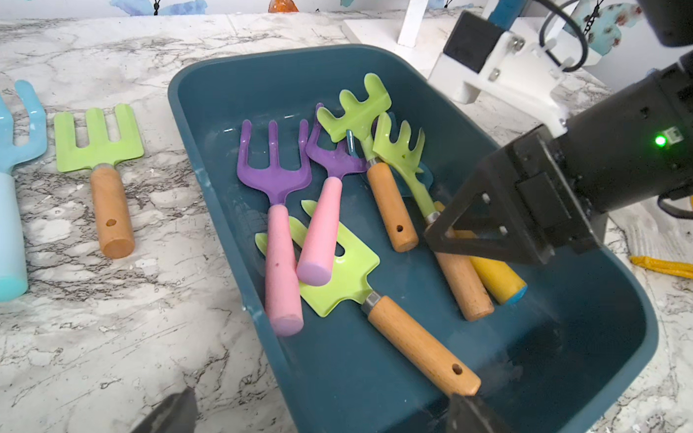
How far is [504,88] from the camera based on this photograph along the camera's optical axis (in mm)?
197

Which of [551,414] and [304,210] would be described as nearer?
[551,414]

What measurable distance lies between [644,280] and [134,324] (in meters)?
0.449

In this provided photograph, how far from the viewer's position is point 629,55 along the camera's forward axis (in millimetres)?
622

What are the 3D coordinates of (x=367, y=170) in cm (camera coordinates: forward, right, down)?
(33.9, 2.0, -4.3)

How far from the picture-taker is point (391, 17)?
1.994 feet

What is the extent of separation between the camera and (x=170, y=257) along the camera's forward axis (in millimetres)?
248

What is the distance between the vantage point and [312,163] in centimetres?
33.6

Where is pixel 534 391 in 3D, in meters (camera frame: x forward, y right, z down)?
(0.228, 0.122, 0.107)

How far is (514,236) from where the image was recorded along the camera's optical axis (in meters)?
0.198

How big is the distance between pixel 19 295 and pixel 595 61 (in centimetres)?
85.3

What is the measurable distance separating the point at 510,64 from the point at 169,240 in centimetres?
26.2

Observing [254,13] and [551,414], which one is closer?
[551,414]

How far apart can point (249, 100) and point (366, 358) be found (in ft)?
0.826

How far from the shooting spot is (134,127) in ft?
1.027

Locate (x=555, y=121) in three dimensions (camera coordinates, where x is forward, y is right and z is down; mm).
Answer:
(188, 110, -47)

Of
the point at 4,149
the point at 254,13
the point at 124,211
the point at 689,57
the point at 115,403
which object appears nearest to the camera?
the point at 689,57

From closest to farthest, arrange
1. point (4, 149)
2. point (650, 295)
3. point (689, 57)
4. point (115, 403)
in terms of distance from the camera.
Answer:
point (689, 57) → point (115, 403) → point (4, 149) → point (650, 295)

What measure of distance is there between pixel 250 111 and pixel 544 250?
28.2cm

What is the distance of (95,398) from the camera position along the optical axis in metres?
0.185

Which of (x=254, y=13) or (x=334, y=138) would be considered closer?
(x=334, y=138)

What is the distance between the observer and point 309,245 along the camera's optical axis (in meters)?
0.240

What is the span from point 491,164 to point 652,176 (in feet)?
0.221
